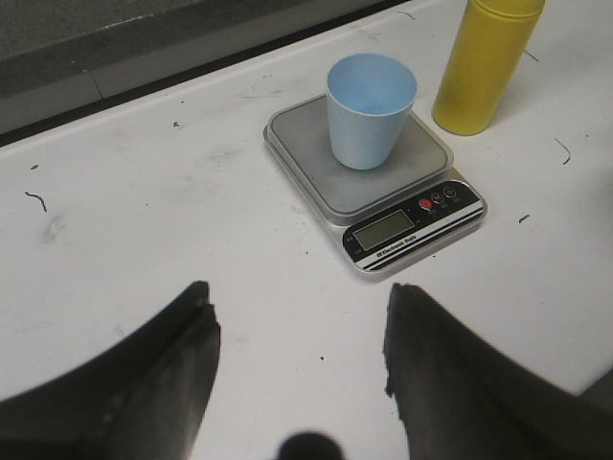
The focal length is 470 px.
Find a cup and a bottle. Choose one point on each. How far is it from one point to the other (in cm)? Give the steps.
Cup: pixel (371, 88), depth ≈ 42.1 cm
Bottle: pixel (496, 28), depth ≈ 41.2 cm
Gap in the image plane ≈ 11.8 cm
Depth gap = 42.1 − 41.2 = 0.9 cm
Straight-line distance = √(gap in the image plane² + depth gap²) = √(11.8² + 0.9²) = 11.8 cm
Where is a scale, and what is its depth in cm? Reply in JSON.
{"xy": [390, 215], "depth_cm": 42.9}
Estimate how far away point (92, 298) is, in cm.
40.0
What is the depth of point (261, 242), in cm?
43.5
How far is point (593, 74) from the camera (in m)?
0.583
